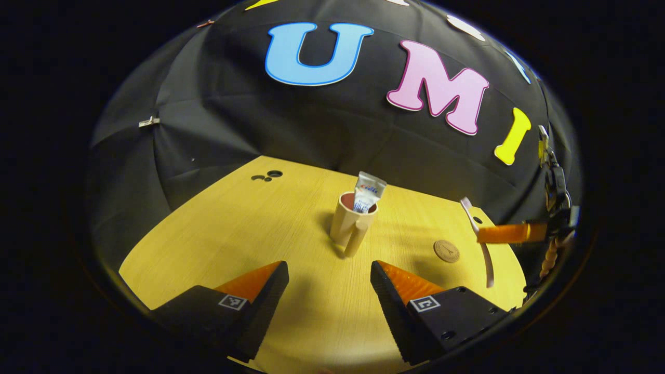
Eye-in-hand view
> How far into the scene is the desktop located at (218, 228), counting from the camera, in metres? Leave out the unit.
0.269
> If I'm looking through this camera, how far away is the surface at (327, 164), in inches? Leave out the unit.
23.8
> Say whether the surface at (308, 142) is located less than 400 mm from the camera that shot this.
nope
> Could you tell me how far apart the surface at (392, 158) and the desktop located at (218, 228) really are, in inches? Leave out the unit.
21.4
